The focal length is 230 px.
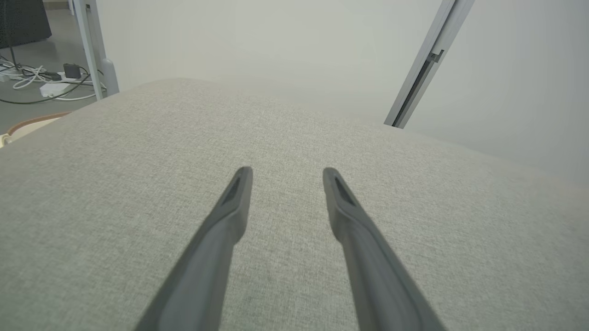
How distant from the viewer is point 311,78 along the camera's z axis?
0.701 metres

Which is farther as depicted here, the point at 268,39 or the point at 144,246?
the point at 268,39

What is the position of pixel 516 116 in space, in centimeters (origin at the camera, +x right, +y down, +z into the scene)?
(68.6, -13.2, 66.6)

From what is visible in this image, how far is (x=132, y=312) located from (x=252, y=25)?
694 millimetres

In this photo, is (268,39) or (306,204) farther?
(268,39)

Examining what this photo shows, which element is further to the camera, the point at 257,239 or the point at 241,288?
the point at 257,239

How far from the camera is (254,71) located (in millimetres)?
717

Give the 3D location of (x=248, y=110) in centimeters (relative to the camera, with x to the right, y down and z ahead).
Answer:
(-7.3, -7.8, 36.5)

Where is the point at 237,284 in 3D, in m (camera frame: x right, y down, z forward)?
(-0.038, 0.085, 0.152)

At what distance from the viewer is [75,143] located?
0.233 m

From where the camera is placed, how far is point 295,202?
215 mm

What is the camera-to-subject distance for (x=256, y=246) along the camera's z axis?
0.174 m

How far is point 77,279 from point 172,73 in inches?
30.23

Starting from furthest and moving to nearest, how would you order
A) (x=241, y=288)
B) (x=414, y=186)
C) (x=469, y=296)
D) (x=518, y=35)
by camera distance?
(x=518, y=35), (x=414, y=186), (x=469, y=296), (x=241, y=288)

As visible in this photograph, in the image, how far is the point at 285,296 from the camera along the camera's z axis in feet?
0.497

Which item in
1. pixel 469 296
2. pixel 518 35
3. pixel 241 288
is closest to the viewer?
pixel 241 288

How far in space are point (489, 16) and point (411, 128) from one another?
0.348m

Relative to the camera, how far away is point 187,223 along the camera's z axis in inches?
7.02

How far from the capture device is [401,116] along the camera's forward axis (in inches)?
29.52

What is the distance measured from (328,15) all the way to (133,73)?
0.694m

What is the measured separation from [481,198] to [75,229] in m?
0.414

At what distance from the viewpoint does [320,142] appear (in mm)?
317

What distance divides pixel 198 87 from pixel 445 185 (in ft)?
1.417
